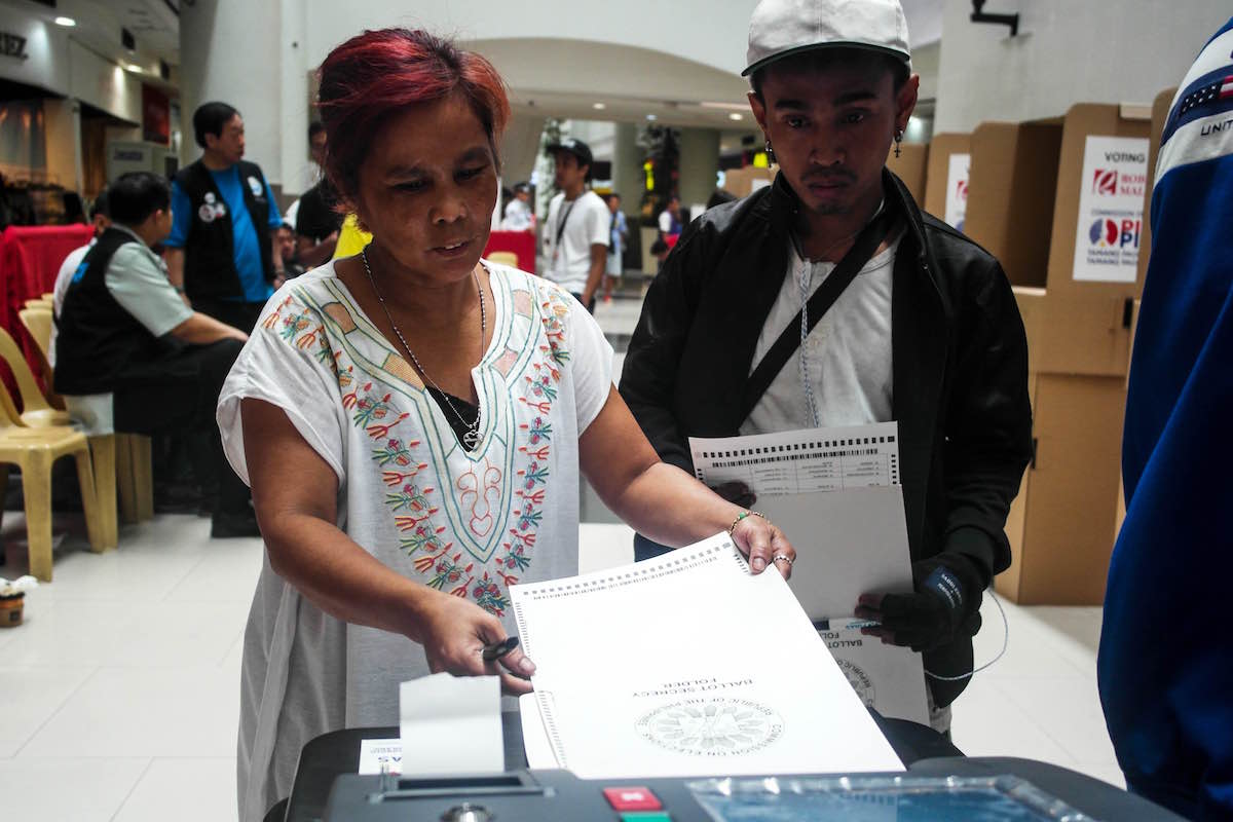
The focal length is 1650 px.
Does the black glove at (929, 605) fit in 0.2 feet of space side to side? -> No
What is the true 3D distance from the black glove at (929, 605) to the black jacket at (927, 368)? Round it. Say it as you would aloud. -> One foot
Give the depth of the silver necklace at (397, 333) relative to the camera. Round it. Say it as you would aloud. -> Six feet
